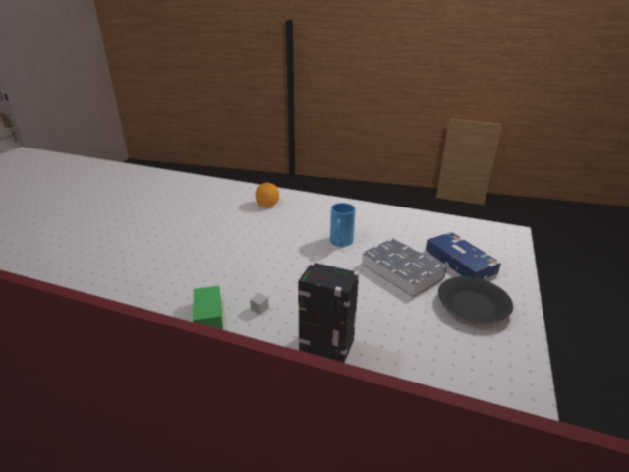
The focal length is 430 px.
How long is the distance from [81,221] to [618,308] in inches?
103.31

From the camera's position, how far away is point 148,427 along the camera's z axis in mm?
821

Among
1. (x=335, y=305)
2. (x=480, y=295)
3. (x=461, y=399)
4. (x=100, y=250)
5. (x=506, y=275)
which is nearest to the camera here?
(x=461, y=399)

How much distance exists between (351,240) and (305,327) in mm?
413

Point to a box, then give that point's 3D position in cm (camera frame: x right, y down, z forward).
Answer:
(327, 311), at (2.3, 13.2, 76.5)

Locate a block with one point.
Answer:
[207,307]

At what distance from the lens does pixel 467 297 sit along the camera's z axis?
0.980 meters

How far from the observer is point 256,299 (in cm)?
92.9

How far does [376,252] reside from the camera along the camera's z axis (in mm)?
1083

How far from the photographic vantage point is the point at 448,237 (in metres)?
1.147

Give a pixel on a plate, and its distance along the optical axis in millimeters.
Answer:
(476,299), 975 millimeters

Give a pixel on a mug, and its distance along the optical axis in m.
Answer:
(342,224), 1.132 m

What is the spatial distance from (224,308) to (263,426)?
0.316 meters

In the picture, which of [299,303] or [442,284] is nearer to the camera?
[299,303]

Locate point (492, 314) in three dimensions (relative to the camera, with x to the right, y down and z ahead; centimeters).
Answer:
(38.2, 16.7, 93.1)

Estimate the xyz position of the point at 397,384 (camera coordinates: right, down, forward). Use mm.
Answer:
(106, 191, 557)

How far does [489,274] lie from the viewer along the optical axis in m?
1.049

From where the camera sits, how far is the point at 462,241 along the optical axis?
1.131m

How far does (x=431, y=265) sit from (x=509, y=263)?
0.231 m

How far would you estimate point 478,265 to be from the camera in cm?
103.8

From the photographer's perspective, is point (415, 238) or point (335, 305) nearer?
point (335, 305)
